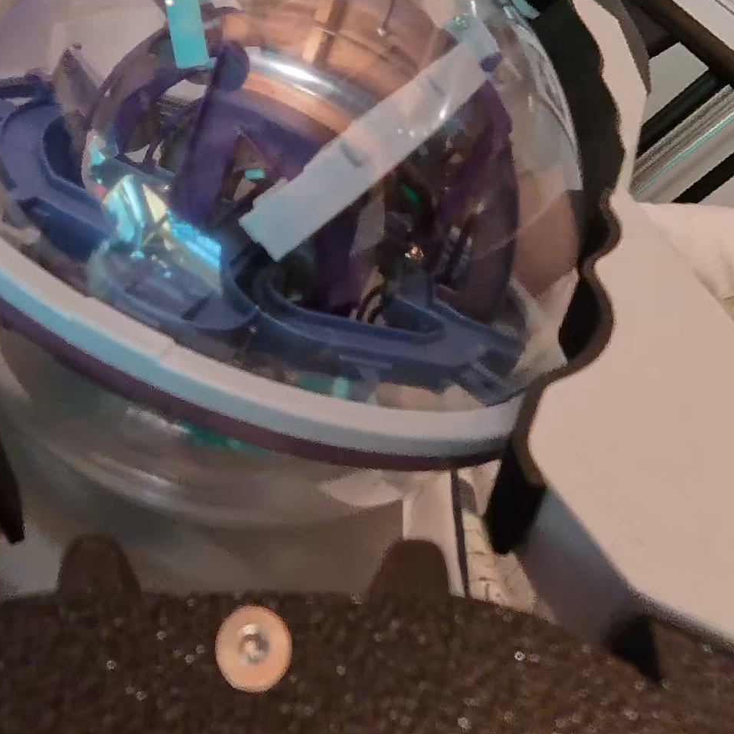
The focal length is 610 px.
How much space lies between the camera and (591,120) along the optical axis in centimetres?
16.4

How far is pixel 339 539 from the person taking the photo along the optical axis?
0.228 meters

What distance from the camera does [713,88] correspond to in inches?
26.00

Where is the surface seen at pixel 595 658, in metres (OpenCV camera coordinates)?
(0.017, 0.022, 0.060)

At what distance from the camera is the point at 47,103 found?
92 millimetres

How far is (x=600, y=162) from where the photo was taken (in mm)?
155

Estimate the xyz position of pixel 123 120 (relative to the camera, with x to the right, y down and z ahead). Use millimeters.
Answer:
(-41, -42, 92)

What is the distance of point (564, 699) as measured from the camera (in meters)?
0.058

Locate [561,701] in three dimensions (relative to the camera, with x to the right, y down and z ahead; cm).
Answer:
(1.4, 2.4, 5.8)

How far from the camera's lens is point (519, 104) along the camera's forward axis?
11.3 centimetres

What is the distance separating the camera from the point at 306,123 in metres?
0.095

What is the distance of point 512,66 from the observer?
11.2 cm
